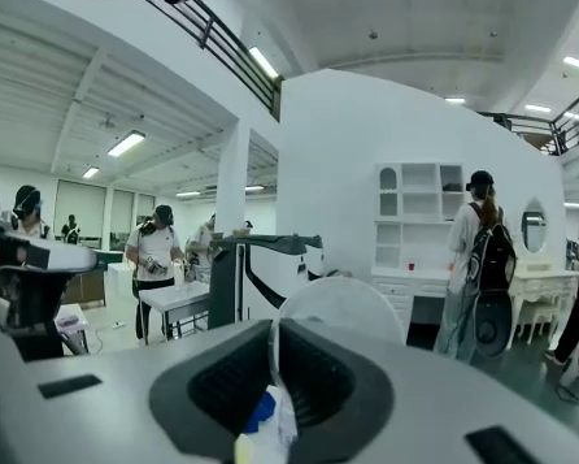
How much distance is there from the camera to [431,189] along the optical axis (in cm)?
178.4

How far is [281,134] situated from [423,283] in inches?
102.89

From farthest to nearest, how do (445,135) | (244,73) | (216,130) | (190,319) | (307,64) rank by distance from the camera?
(307,64) → (216,130) → (244,73) → (445,135) → (190,319)

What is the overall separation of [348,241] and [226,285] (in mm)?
1509

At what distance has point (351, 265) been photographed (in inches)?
88.11

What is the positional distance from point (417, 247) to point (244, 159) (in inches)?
81.36

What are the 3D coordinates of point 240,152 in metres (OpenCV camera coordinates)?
(-0.518, -0.851, 1.954)

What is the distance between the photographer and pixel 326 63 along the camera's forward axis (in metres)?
4.594

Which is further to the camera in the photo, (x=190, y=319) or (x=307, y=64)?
(x=307, y=64)

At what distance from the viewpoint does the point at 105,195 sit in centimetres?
410.7

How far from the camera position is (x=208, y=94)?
58.57 inches

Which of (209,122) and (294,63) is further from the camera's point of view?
(294,63)

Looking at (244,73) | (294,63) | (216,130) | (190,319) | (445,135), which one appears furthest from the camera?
(294,63)

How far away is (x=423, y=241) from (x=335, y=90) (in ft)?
7.589

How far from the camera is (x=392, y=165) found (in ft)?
6.260

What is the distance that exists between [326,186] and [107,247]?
18.923 feet

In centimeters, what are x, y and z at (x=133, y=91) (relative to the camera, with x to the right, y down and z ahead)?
(-170.9, -153.7, 146.5)

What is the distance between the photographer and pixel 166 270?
1.781 metres

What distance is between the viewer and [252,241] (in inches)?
49.57

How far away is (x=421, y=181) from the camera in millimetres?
1830

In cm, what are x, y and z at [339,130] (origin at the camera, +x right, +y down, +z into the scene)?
(67.1, -132.5, 235.2)

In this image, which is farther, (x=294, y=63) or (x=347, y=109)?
(x=294, y=63)

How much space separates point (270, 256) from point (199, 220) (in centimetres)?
454.5
